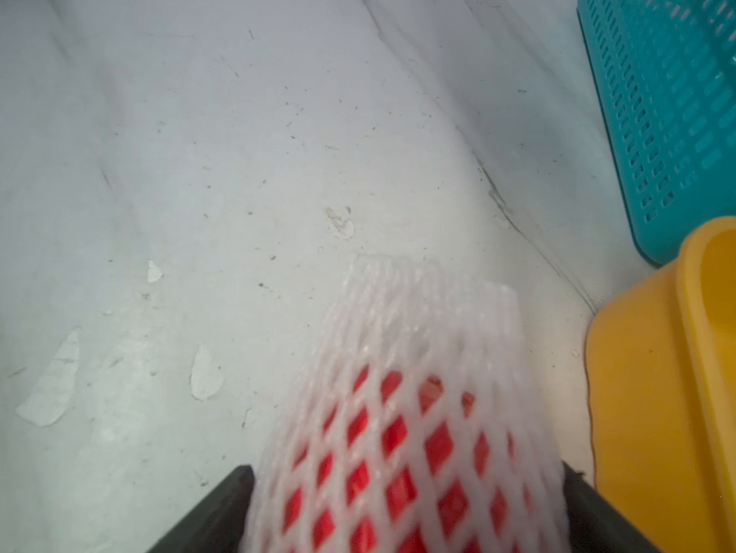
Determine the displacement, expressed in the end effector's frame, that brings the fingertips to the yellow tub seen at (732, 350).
Right 19.2 centimeters, down 2.6 centimeters, forward 9.5 centimeters
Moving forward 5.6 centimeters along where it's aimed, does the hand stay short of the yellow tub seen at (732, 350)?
Yes
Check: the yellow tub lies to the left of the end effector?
No
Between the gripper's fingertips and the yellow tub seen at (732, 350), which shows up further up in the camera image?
The yellow tub seen at (732, 350)
